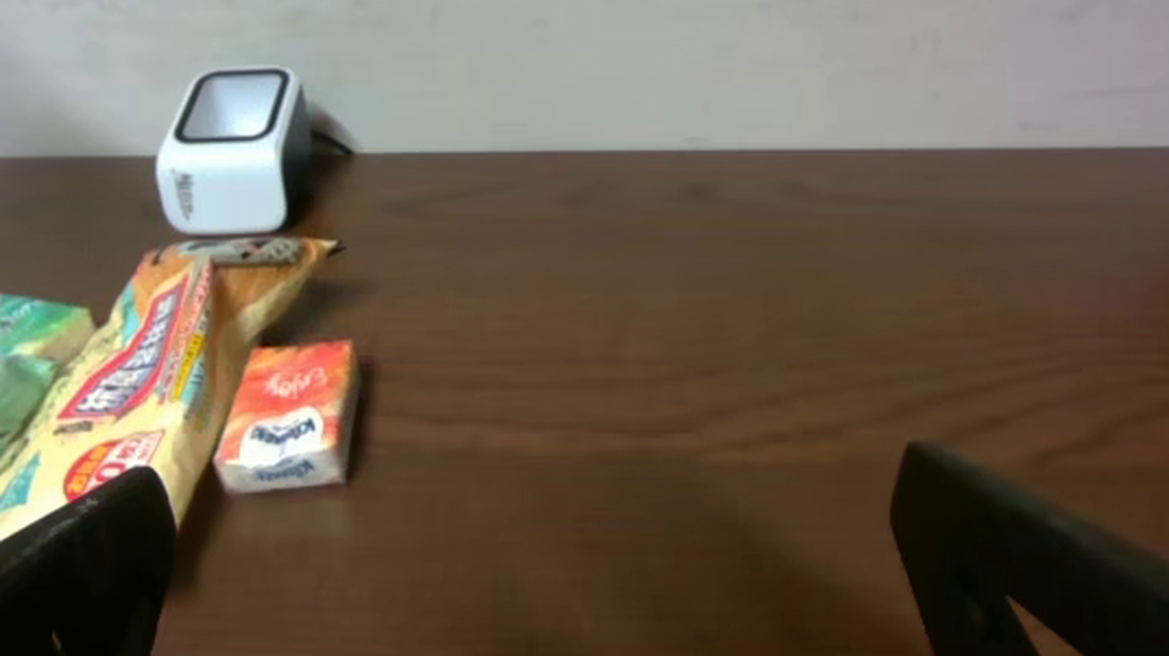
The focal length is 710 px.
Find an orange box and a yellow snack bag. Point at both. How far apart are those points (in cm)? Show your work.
Orange box: at (284, 450), depth ≈ 29.2 cm
Yellow snack bag: at (134, 410), depth ≈ 29.6 cm
Gap across the image ≈ 6.7 cm
Depth gap = 29.6 - 29.2 = 0.4 cm
Total distance = √(gap across the image² + depth gap²) = √(6.7² + 0.4²) = 6.7 cm
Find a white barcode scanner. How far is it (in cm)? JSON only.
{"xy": [234, 149], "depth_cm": 48.1}
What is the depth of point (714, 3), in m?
0.543
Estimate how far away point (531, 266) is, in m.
0.454
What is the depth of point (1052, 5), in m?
0.528
